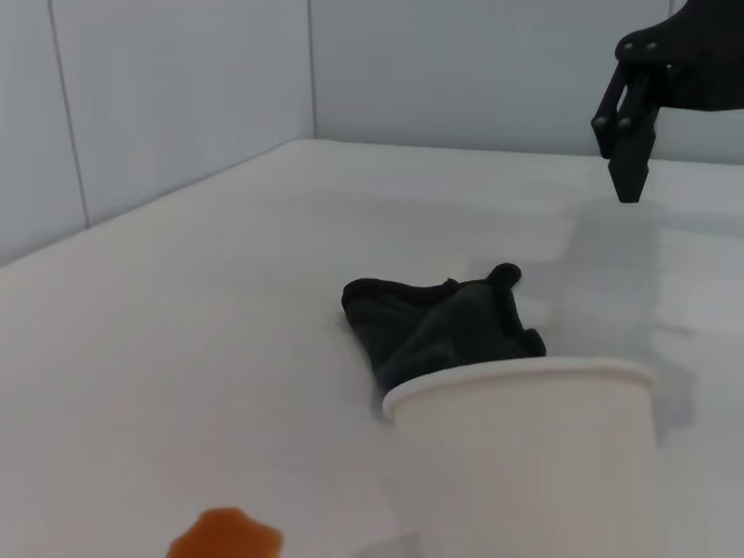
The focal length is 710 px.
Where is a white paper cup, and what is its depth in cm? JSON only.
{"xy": [530, 452], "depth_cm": 28.7}
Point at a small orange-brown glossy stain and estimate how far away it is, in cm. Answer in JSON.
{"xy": [223, 534], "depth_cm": 25.1}
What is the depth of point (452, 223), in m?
0.563
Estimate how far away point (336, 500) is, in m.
0.266
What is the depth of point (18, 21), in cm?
47.3
